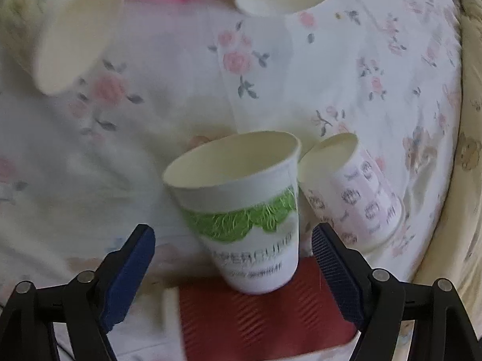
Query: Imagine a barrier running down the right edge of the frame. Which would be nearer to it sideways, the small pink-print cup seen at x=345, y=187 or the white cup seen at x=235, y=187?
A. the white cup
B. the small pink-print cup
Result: B
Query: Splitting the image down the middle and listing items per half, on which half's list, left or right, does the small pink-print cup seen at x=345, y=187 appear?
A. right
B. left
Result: A
